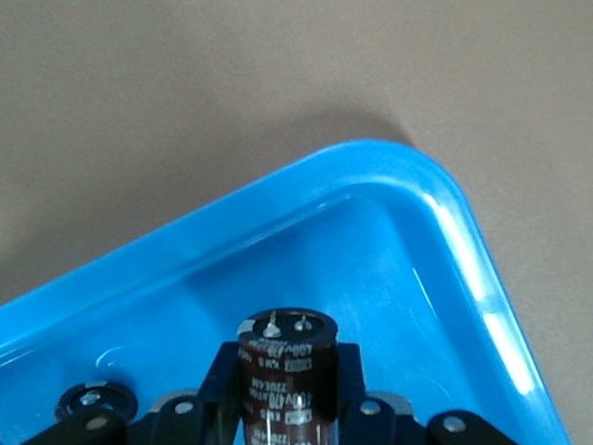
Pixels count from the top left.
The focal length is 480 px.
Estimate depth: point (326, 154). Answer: 143 millimeters, roughly.
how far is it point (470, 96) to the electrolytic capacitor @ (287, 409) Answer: Roughly 125 millimeters.
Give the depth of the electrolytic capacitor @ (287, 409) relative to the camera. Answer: It's roughly 138 millimeters from the lens.
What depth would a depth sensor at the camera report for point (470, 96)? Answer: Roughly 172 millimeters.
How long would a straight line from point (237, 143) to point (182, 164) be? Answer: It's about 22 millimeters.
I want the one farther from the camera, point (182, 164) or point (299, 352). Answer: Point (182, 164) is the farther one.
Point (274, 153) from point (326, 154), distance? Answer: Best guess: 42 millimeters.
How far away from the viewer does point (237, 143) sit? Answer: 180 millimeters from the camera.
